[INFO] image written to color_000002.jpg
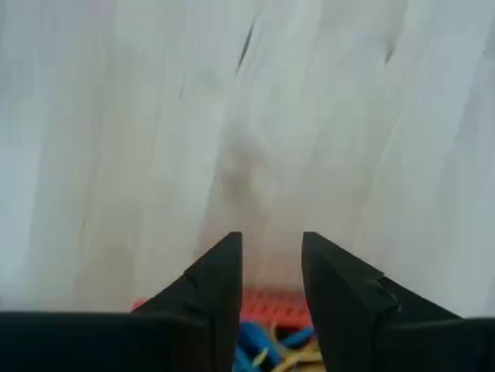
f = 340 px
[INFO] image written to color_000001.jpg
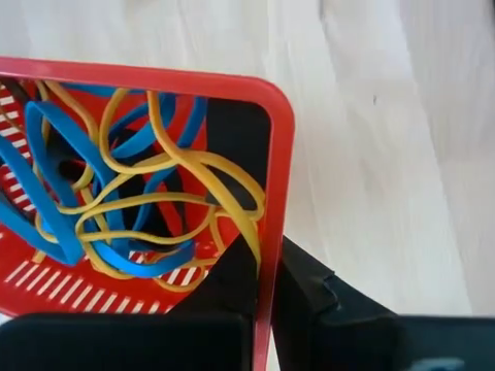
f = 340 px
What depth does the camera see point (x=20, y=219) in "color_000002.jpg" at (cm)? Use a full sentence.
Point (x=20, y=219) in "color_000002.jpg" has a depth from the camera of 26.7 centimetres.
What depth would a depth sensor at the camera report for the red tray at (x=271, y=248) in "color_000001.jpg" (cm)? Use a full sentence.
The range from the camera to the red tray at (x=271, y=248) in "color_000001.jpg" is 8.5 centimetres.
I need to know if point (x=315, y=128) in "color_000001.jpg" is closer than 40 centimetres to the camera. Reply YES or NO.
YES
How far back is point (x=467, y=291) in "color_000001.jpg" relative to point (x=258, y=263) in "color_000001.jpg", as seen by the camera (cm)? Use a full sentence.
From the camera, point (x=467, y=291) in "color_000001.jpg" is more distant than point (x=258, y=263) in "color_000001.jpg" by 14.9 centimetres.
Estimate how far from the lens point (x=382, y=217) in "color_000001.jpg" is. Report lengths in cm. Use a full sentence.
In camera coordinates, point (x=382, y=217) in "color_000001.jpg" has a depth of 23.7 centimetres.
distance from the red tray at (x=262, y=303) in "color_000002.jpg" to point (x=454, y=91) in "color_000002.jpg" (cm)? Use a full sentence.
The Euclidean distance from the red tray at (x=262, y=303) in "color_000002.jpg" to point (x=454, y=91) in "color_000002.jpg" measures 17.7 centimetres.
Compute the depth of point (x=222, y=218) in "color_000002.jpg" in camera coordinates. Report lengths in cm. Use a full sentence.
The image puts point (x=222, y=218) in "color_000002.jpg" at a depth of 23.4 centimetres.
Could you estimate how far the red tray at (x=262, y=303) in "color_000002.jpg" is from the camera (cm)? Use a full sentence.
In camera coordinates, the red tray at (x=262, y=303) in "color_000002.jpg" has a depth of 22.4 centimetres.
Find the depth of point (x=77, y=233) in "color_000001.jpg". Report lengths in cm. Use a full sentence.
The z-distance from the camera to point (x=77, y=233) in "color_000001.jpg" is 14.1 centimetres.
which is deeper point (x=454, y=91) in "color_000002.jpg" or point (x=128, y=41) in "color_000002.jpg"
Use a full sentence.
Between point (x=128, y=41) in "color_000002.jpg" and point (x=454, y=91) in "color_000002.jpg", the one that lies farther from the camera is point (x=128, y=41) in "color_000002.jpg".
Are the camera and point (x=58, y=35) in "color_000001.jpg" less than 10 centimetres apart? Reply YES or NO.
NO
